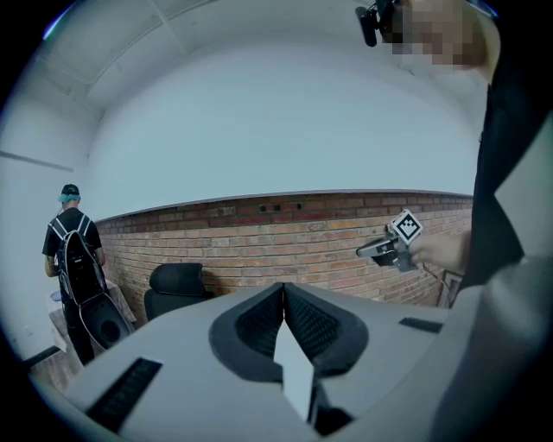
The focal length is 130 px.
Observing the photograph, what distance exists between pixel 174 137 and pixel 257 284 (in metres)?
1.002

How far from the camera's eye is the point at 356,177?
0.546 m

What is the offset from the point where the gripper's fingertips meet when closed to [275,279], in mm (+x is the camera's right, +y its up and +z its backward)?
(-26, -280, -589)

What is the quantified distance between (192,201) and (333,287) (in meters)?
0.897

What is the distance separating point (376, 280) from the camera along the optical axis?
2.225ft

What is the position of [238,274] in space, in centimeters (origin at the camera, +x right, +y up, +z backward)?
(-22.8, -31.1, -70.5)

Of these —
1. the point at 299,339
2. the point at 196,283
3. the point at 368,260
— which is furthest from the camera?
the point at 368,260

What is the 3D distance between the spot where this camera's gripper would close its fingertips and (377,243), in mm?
340

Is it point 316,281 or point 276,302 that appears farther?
point 316,281

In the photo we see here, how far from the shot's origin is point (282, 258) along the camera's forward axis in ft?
2.293

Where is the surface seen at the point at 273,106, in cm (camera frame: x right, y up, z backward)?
(-2.6, 59.5, -55.4)

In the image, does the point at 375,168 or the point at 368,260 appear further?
the point at 368,260

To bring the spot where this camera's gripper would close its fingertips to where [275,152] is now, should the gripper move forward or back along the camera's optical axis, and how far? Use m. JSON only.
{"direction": "forward", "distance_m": 0.445}

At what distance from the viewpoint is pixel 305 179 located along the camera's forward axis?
21.73 inches

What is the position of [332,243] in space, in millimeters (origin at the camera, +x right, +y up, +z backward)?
(299, -127, -690)

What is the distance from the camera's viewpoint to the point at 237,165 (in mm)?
561

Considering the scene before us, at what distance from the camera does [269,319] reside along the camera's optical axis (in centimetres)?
8.3

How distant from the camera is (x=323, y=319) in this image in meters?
0.059

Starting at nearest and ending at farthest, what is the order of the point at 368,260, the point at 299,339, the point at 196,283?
the point at 299,339 → the point at 196,283 → the point at 368,260

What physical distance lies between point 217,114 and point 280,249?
0.831m

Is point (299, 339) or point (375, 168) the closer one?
point (299, 339)

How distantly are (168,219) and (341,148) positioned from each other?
1109 millimetres

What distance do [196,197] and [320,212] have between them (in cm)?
63.9

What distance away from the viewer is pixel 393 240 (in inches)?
11.08

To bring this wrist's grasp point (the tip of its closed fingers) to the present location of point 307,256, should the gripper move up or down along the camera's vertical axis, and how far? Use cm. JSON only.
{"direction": "down", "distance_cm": 14.8}

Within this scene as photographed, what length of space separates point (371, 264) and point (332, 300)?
83.9 centimetres

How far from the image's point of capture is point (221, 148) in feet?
1.847
